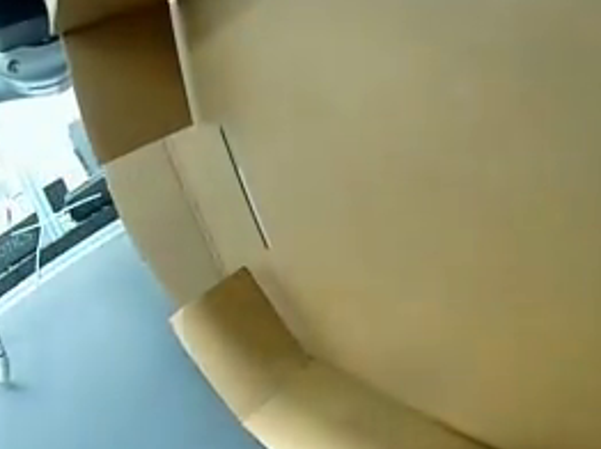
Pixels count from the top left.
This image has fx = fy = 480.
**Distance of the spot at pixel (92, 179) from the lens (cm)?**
It's roughly 125.8 cm from the lens.

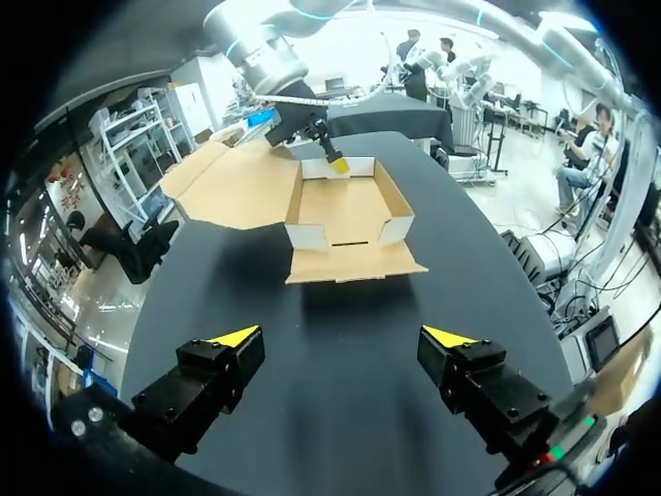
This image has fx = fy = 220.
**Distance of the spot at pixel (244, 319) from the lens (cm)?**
It's roughly 26.9 cm from the lens.

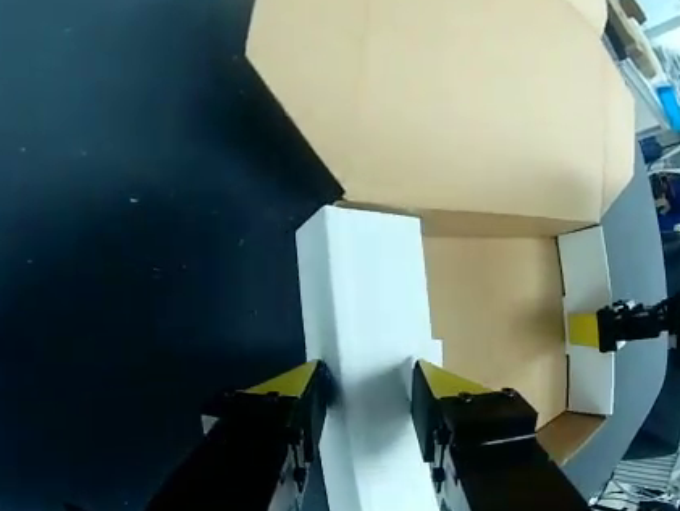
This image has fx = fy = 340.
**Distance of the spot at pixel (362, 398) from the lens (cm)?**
It's roughly 10.8 cm from the lens.

